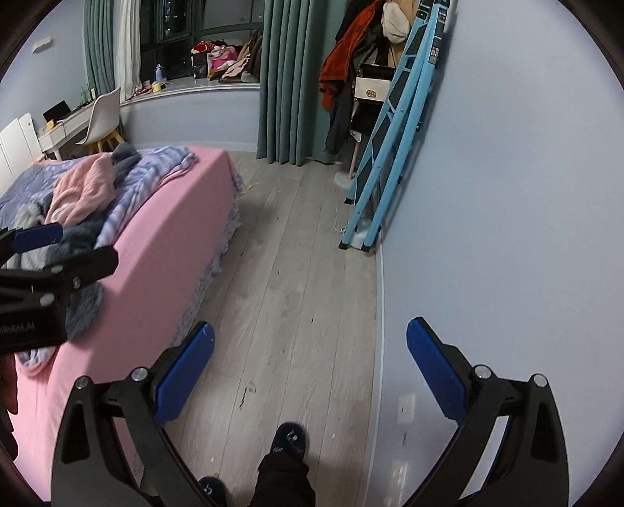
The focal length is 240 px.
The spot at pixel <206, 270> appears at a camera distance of 960 mm.
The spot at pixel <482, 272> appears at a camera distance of 367 mm.
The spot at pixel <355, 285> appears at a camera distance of 1117 mm.
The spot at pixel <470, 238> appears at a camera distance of 424 mm.
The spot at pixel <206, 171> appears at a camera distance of 793 mm.
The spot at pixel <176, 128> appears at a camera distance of 1648 mm.
